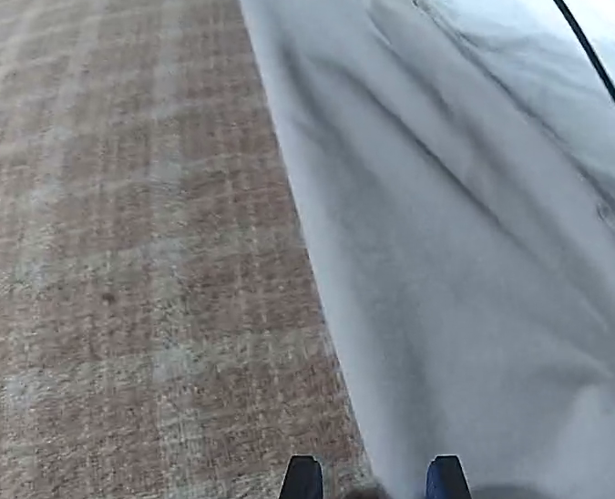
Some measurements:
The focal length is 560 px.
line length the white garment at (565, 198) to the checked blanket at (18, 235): 19.5 cm
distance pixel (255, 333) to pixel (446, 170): 9.3 cm
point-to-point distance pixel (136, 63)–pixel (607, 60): 24.9 cm
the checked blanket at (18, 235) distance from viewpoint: 18.2 cm
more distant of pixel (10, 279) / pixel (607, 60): pixel (607, 60)
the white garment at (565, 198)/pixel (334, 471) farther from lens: the white garment at (565, 198)
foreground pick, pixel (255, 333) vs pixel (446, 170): pixel (255, 333)
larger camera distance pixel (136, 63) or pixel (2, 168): pixel (136, 63)
